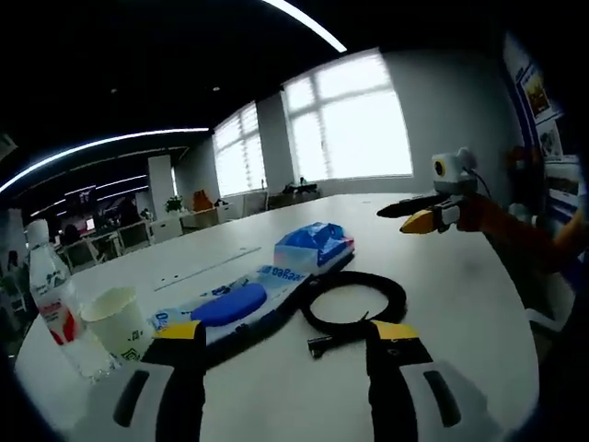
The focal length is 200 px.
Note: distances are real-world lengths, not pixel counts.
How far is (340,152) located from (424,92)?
4.625ft

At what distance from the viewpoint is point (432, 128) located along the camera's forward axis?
141.6cm

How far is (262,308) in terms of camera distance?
20.9 cm

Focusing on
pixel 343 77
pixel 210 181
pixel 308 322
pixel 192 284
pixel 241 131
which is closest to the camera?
pixel 308 322

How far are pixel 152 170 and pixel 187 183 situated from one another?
51.83 inches

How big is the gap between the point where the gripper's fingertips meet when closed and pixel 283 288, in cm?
13.1

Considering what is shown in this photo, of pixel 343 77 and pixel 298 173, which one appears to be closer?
pixel 343 77

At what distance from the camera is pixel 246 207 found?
2.581 m

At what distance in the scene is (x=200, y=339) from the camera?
8.2 cm

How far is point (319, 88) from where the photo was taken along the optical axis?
2239 mm

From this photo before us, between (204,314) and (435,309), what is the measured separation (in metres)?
0.273

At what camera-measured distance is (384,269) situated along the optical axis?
295 millimetres

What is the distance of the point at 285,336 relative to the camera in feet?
0.614

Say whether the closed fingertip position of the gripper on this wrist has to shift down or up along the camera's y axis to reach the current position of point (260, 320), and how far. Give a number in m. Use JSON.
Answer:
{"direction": "down", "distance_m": 0.039}

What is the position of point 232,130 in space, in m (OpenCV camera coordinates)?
(-1.320, -2.372, 3.862)

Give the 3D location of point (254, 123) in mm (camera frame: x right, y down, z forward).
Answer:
(-707, -2179, 3368)

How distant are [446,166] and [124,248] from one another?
2.941m

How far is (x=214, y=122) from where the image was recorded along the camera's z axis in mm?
4056

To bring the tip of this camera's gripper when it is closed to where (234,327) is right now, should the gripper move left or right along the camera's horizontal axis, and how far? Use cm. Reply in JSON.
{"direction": "left", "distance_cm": 5.4}

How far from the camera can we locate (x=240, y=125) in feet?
11.936

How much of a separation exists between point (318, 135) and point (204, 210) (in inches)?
91.90

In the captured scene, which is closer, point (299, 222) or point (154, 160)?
point (299, 222)

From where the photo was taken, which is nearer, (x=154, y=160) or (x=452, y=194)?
(x=452, y=194)

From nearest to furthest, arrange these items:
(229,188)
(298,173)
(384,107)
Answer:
(384,107)
(298,173)
(229,188)

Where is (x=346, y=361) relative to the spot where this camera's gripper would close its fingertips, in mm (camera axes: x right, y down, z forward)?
(52, 61, 17)

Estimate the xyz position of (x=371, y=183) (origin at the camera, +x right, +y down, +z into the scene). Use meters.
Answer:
(0.976, -0.612, 2.159)

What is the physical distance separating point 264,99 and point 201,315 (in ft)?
12.402
